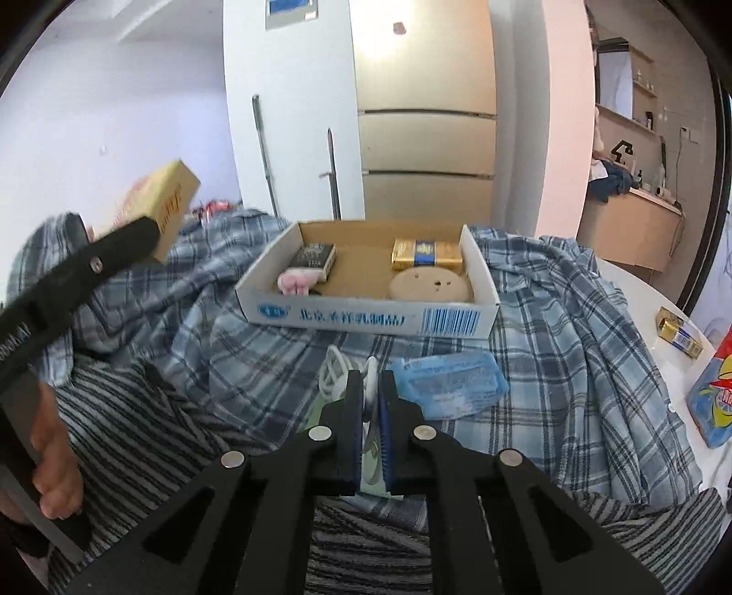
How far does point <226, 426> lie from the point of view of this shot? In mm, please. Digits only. 163
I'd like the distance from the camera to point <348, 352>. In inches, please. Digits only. 9.5
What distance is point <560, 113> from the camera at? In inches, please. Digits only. 29.2
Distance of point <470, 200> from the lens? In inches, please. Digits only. 39.7
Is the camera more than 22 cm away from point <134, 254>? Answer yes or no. No
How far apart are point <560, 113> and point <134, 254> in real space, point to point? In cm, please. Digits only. 136.0
